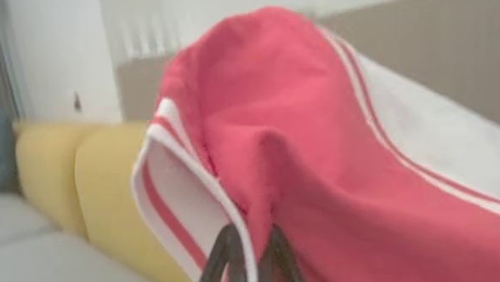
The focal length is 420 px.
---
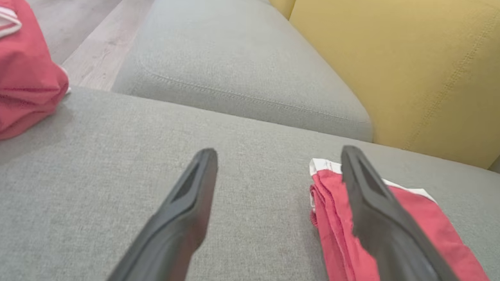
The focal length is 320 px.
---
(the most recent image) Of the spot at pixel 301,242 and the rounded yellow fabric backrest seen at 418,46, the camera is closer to the spot at pixel 301,242.
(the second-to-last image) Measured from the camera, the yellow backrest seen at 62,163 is 1.52 m away.
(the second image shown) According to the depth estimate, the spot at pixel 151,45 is 0.65 m from the camera.
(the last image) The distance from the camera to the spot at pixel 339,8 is 1.09 m.
